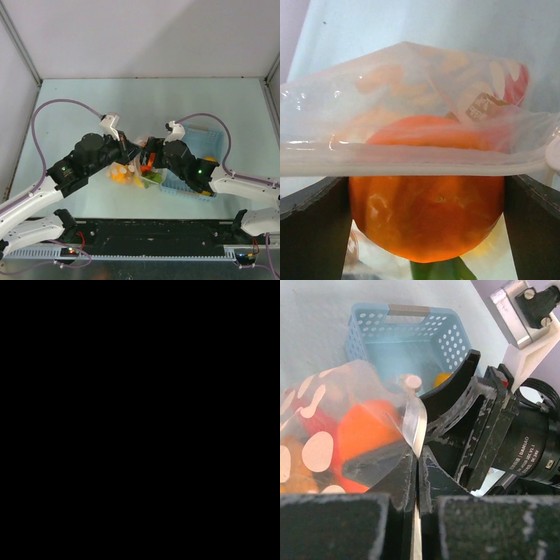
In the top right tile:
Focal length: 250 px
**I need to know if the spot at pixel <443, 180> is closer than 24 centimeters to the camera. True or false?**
true

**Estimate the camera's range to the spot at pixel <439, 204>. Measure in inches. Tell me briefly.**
Measured from the camera, the spot at pixel <439, 204> is 4.3 inches away.

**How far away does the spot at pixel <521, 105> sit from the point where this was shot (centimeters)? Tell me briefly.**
The camera is separated from the spot at pixel <521, 105> by 27.0 centimeters.

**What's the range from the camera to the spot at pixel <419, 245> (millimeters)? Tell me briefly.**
The distance between the lens and the spot at pixel <419, 245> is 113 millimeters.

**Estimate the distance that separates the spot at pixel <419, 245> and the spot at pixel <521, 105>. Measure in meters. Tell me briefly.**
Between the spot at pixel <419, 245> and the spot at pixel <521, 105>, the distance is 0.210 meters.

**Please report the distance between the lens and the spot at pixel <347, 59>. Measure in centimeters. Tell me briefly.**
The spot at pixel <347, 59> is at a depth of 46.5 centimeters.

